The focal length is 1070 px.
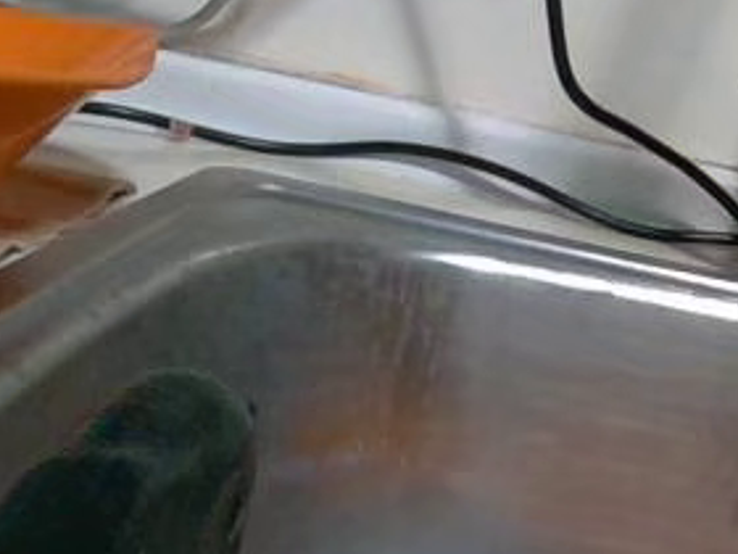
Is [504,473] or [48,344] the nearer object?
[48,344]

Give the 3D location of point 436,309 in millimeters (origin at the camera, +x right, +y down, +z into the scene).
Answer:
(27, 13, 414)

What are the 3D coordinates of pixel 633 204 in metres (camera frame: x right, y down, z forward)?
(0.127, -0.035, 0.492)

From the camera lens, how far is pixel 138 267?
33.3 centimetres

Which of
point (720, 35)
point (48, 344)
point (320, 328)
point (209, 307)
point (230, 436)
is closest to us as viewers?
point (230, 436)

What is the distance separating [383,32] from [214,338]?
0.697 ft

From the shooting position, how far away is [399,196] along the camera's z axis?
0.481 meters

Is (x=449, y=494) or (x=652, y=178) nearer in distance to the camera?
(x=449, y=494)

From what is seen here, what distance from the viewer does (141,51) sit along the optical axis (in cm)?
34.2

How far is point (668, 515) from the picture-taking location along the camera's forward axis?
433mm

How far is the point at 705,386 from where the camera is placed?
0.418 metres

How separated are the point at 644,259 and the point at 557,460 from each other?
0.302 ft

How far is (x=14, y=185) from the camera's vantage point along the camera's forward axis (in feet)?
1.237

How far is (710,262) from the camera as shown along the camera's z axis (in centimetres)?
46.5

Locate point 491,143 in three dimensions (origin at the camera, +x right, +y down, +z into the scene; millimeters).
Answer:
(60, -64, 506)

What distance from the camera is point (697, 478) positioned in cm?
42.7

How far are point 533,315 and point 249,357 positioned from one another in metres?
0.116

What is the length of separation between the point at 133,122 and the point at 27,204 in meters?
0.149

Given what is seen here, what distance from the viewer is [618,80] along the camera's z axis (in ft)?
1.631

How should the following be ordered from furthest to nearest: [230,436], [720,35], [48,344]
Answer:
[720,35] → [48,344] → [230,436]

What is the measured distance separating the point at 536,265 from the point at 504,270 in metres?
0.014

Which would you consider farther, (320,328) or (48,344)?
(320,328)

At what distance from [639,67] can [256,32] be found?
0.603 feet
